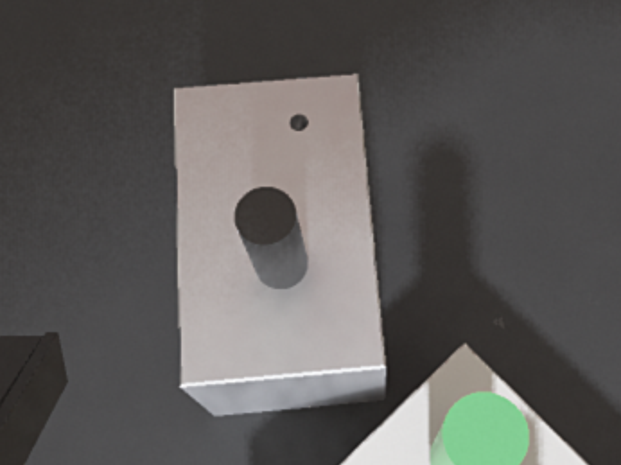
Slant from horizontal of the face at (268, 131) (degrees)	0
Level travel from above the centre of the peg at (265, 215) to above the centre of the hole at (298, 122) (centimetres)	3.5
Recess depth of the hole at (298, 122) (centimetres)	0.7
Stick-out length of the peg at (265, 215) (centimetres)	3.1
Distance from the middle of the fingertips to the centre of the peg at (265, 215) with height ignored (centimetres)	4.3
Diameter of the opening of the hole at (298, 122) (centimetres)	0.5
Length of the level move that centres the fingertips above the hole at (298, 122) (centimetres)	7.4
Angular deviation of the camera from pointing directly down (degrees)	20
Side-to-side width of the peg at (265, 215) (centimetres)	1.2
